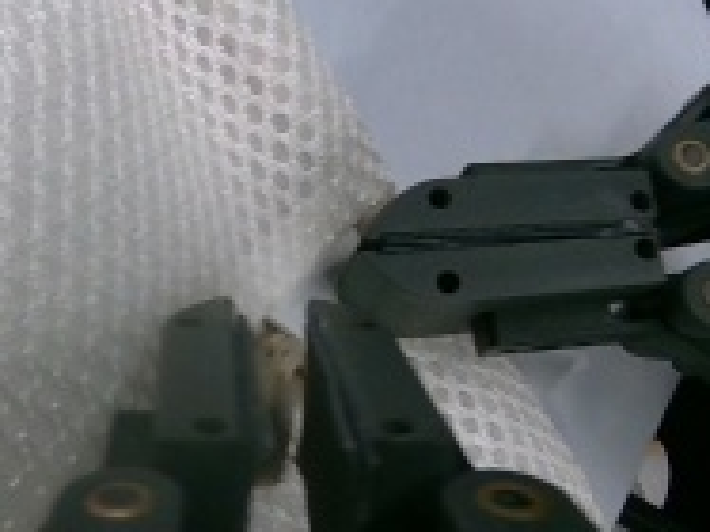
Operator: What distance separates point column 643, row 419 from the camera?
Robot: Approx. 8.0 in.
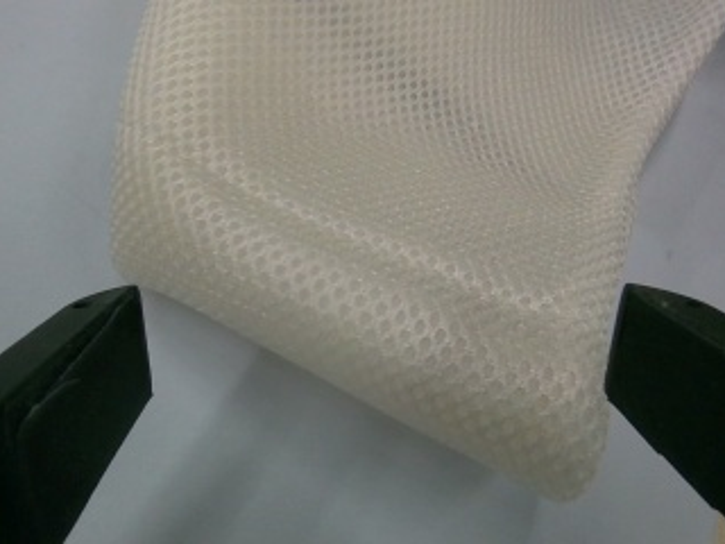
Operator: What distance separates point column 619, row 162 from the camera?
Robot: Approx. 7.8 in.
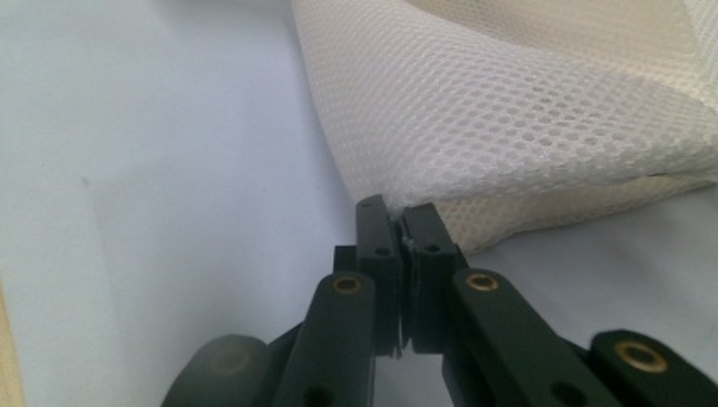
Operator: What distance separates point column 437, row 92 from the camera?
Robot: Approx. 4.6 in.
